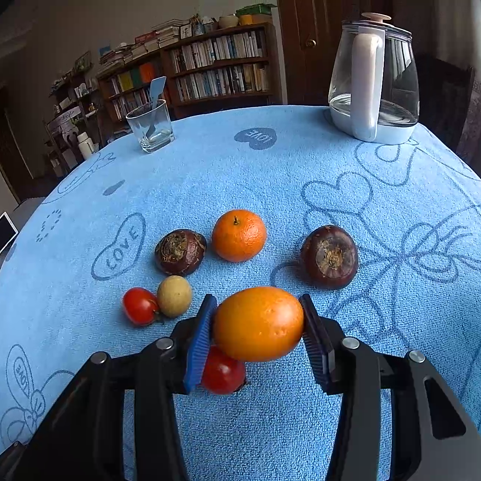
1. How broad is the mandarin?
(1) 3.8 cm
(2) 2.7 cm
1
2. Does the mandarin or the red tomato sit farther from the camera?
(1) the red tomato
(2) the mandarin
2
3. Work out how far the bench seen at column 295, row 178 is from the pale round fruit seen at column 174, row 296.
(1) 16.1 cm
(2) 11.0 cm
1
